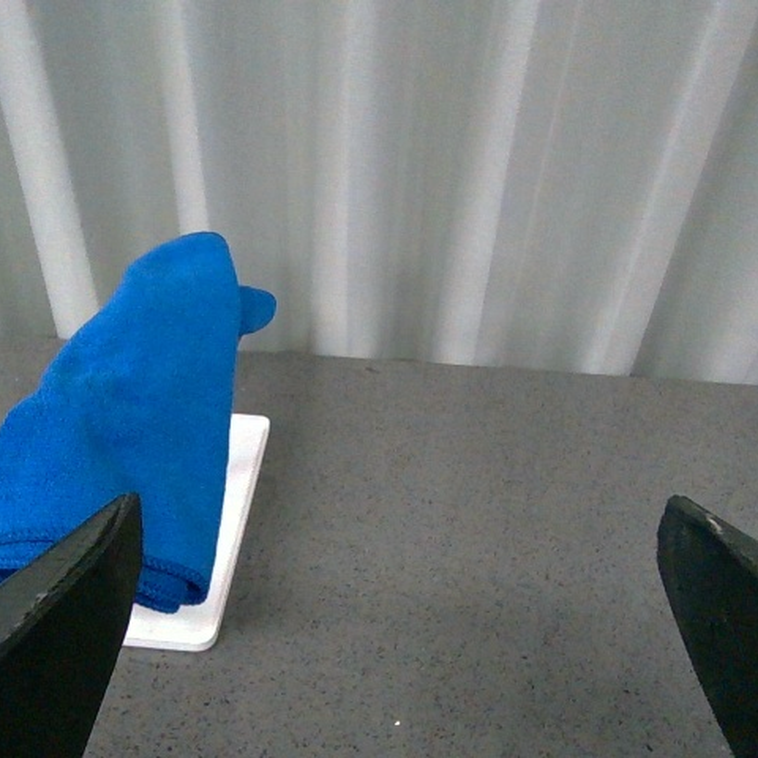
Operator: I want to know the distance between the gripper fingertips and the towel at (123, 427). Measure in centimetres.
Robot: 26.0
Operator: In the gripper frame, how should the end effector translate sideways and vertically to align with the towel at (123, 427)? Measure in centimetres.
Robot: left 12.1, then down 11.4
